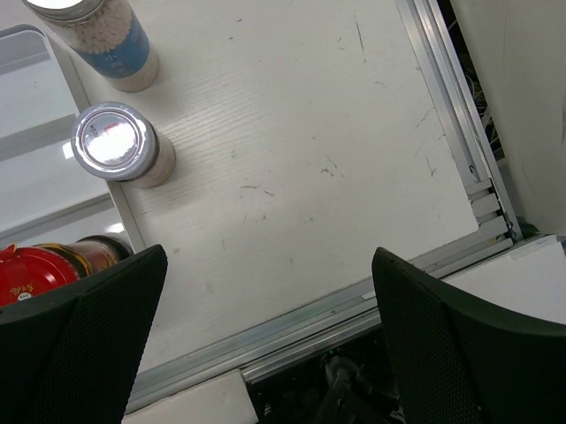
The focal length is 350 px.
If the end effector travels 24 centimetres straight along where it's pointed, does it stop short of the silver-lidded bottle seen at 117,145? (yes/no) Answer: no
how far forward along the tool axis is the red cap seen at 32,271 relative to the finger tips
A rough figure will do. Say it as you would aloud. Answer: three centimetres
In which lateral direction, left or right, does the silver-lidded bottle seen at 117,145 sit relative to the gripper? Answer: left
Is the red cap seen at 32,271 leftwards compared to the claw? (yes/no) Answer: yes
